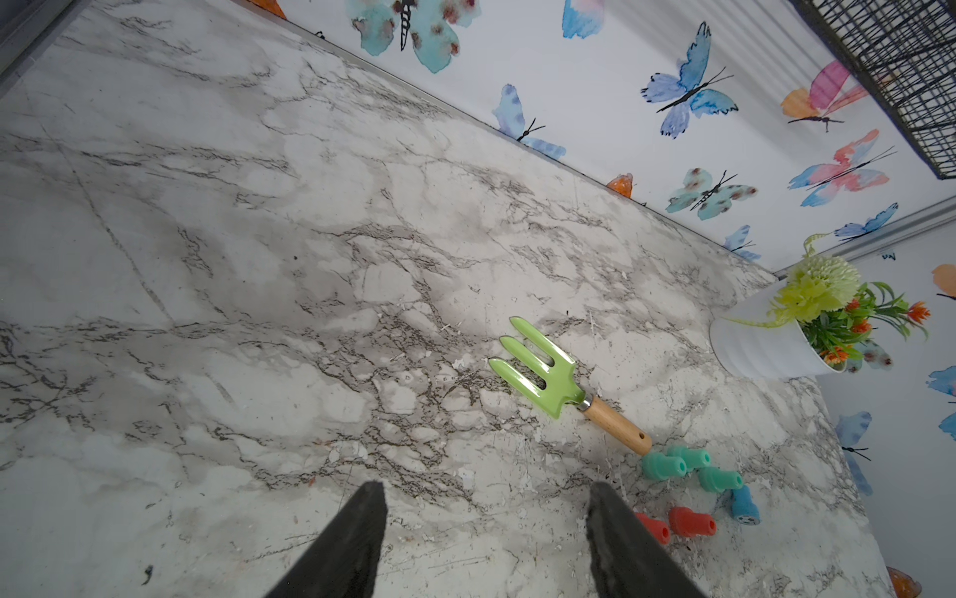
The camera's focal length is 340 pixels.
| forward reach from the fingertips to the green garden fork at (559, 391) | 20.9cm |
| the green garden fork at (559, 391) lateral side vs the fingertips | right |
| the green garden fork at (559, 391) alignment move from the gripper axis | 7.9cm right / 14.3cm down |
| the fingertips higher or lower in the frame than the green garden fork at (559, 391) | lower |
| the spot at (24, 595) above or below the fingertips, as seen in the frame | below |
